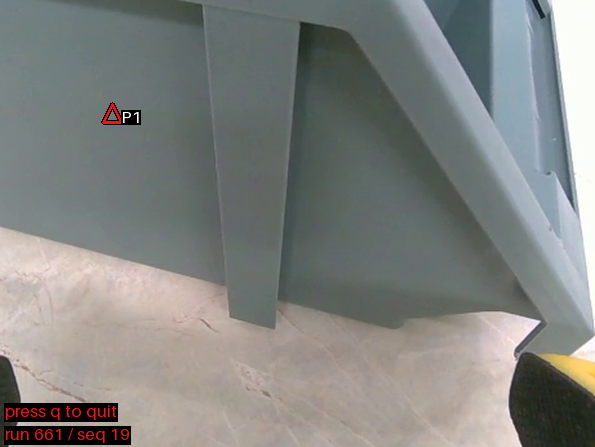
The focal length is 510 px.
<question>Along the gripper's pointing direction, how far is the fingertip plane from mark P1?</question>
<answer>34mm</answer>
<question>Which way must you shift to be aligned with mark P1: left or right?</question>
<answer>left</answer>
